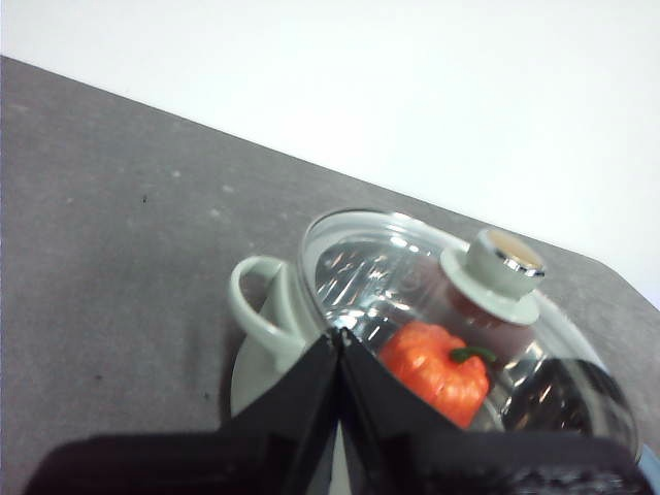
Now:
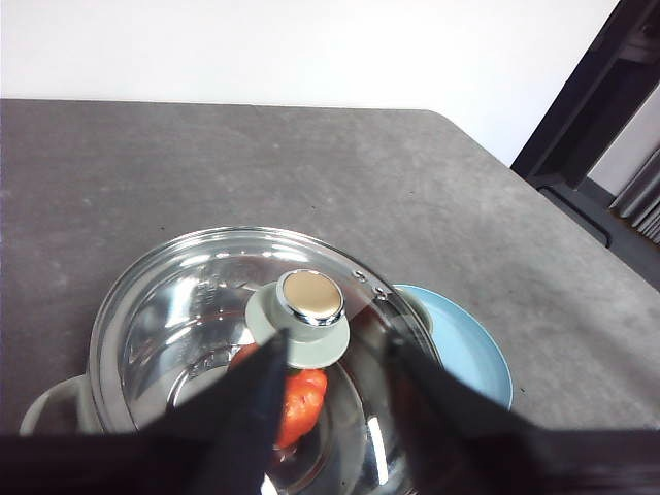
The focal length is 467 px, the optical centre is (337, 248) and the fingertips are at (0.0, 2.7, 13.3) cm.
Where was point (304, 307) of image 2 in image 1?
[507, 253]
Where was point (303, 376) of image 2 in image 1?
[474, 363]
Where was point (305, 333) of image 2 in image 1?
[504, 279]
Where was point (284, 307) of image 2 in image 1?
[487, 249]
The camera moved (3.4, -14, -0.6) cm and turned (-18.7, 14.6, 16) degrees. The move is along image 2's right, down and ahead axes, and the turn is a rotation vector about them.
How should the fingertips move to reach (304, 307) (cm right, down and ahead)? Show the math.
Match in image 1: (507, 253)
Lens distortion: small
Without the rotation = (507, 253) rotated by (18.7, -14.6, -16) degrees = (361, 69)
Shift in y = 69 − 307 = -238 px
Pixels from centre = 69 − 248 = -179 px
Depth = (focal length × move down − pixels from centre × move ahead) / shift = (467 × (-14) − (-179) × (-0.6)) / (-238) = (-6538 − 107.4) / (-238) = -6645.4 / (-238) = 27.9 cm
Right of the camera = (x − centre x) × depth / focal length = (304 − 337) × 27.9 / 467 = -2.0 cm
Down from the camera = (y − centre y) × depth / focal length = (307 − 248) × 27.9 / 467 = 3.5 cm
Offset = (right, down, depth) − fingertips = (-2.0, 3.5, 27.9) − (0.0, 2.7, 13.3) = (-2.0, 0.8, 14.6) cm
Between the fingers? no
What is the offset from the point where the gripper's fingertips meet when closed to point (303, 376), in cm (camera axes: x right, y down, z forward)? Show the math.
Match in image 1: (474, 363)
Lens distortion: small
Without the rotation = (474, 363) rotated by (18.7, -14.6, -16) degrees = (355, 184)
Shift in y = 184 − 376 = -192 px
Pixels from centre = 184 − 248 = -64 px
Depth = (focal length × move down − pixels from centre × move ahead) / shift = (467 × (-14) − (-64) × (-0.6)) / (-192) = (-6538 − 38.4) / (-192) = -6576.4 / (-192) = 34.3 cm
Right of the camera = (x − centre x) × depth / focal length = (303 − 337) × 34.3 / 467 = -2.5 cm
Down from the camera = (y − centre y) × depth / focal length = (376 − 248) × 34.3 / 467 = 9.4 cm
Offset = (right, down, depth) − fingertips = (-2.5, 9.4, 34.3) − (0.0, 2.7, 13.3) = (-2.5, 6.7, 21.0) cm
Between the fingers? no
